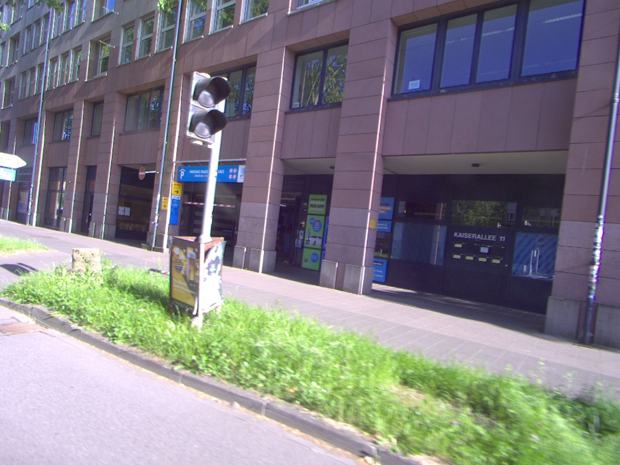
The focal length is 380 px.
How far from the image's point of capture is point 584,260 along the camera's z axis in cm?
749

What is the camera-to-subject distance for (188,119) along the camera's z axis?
4.53 m

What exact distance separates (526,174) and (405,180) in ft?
11.8

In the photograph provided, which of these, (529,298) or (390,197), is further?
(390,197)

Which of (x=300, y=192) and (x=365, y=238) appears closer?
(x=365, y=238)

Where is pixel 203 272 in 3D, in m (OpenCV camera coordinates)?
(-1.27, 0.46, 4.57)

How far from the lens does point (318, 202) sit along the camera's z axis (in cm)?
1513

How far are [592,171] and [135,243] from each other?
61.6ft

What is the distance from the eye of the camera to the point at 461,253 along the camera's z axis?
38.6ft

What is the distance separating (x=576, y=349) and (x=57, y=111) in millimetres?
28875

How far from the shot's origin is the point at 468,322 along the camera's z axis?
8127mm

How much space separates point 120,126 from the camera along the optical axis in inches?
774

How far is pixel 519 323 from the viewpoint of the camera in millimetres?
8719

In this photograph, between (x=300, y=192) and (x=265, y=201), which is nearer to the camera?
(x=265, y=201)

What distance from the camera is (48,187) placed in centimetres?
2542

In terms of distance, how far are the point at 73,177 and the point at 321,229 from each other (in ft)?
51.8

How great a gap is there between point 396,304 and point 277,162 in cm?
611

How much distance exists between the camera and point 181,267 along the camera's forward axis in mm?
4798

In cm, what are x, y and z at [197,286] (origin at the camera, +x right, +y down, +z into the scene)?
(-138, 63, 462)

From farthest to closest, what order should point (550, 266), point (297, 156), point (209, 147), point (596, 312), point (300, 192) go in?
point (300, 192)
point (297, 156)
point (550, 266)
point (596, 312)
point (209, 147)

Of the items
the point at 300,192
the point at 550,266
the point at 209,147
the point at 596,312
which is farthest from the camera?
the point at 300,192

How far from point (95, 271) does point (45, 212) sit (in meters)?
23.7

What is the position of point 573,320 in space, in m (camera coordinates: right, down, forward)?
(5.16, 1.66, 7.49)
